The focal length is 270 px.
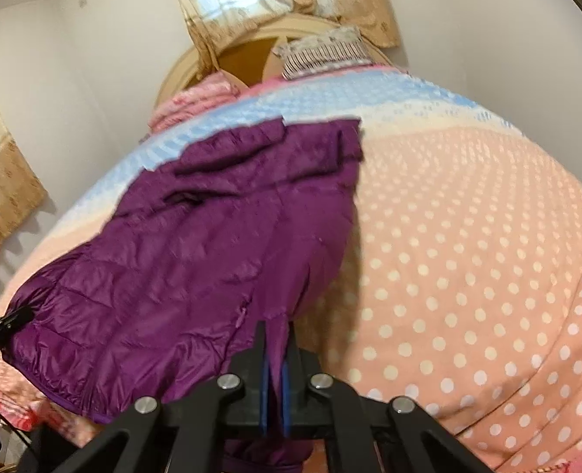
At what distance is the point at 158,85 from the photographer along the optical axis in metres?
1.718

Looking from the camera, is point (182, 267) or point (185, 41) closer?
point (182, 267)

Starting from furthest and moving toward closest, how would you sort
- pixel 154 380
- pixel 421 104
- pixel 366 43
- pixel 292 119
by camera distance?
pixel 366 43
pixel 292 119
pixel 421 104
pixel 154 380

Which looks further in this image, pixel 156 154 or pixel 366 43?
pixel 366 43

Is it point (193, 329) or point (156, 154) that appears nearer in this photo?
point (193, 329)

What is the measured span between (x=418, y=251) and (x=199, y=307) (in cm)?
17.6

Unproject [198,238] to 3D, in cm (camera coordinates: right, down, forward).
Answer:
(-9.5, 0.1, 26.5)

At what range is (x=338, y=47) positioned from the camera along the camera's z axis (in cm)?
134.1

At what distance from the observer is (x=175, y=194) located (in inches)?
13.98

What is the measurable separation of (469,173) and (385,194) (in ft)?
0.400

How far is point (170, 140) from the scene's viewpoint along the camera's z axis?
0.996 meters

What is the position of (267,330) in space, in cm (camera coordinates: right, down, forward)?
(-0.9, 3.7, 9.9)

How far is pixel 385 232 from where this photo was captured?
0.227 meters

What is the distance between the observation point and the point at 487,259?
0.563ft

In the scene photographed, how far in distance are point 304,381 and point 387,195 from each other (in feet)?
0.776

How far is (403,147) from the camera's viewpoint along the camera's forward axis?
36.2 centimetres

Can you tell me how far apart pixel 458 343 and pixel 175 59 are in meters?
2.252

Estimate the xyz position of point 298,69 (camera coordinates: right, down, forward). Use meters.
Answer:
(0.064, -1.004, 1.382)

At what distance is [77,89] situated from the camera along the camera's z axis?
1533mm

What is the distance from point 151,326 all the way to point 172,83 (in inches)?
84.25

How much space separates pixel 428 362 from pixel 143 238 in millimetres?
328

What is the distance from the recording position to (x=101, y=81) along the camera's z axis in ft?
5.359

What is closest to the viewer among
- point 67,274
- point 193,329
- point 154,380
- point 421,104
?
point 154,380
